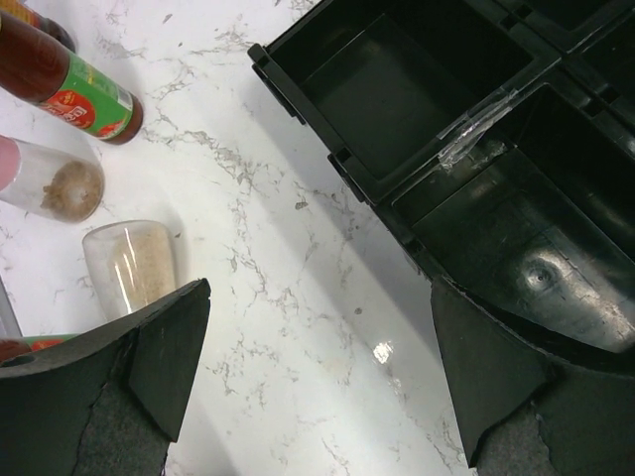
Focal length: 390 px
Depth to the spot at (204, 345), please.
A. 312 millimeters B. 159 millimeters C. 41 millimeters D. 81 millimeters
A.
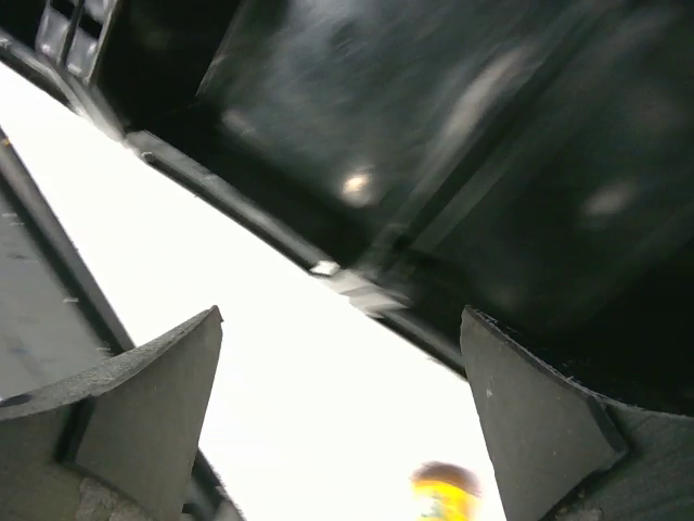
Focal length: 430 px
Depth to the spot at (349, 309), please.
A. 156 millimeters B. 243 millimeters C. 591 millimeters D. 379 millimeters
B.
